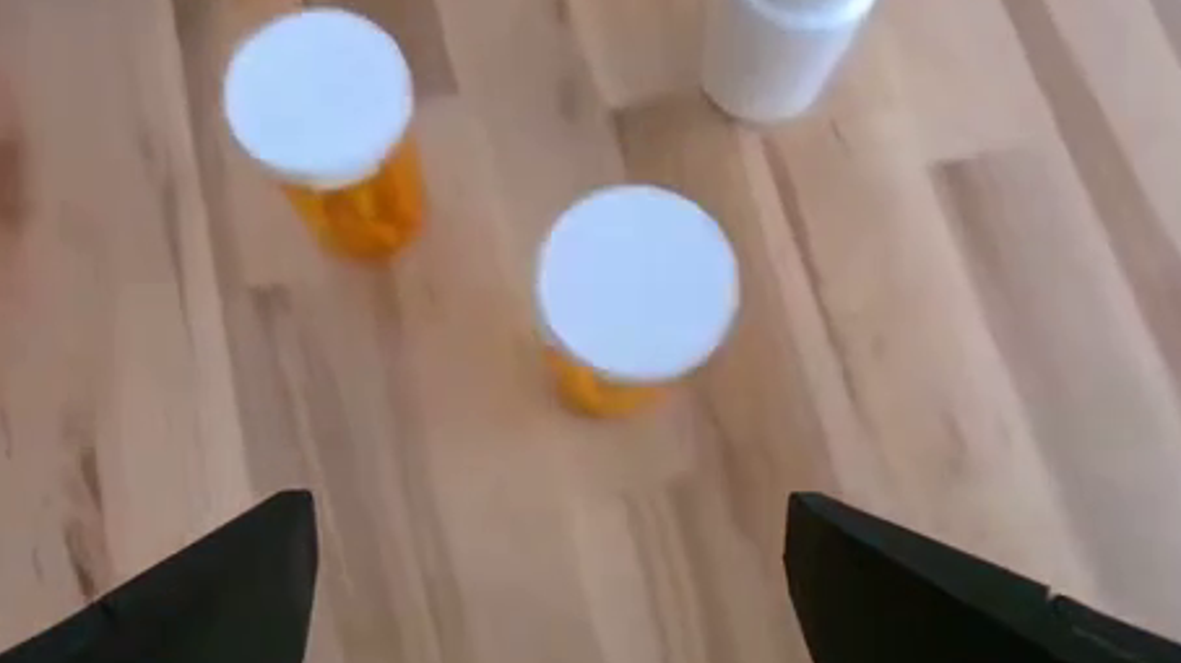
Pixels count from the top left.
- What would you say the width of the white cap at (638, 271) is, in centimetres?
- About 4.4 centimetres.
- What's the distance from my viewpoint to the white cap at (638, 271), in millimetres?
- Approximately 184 millimetres.
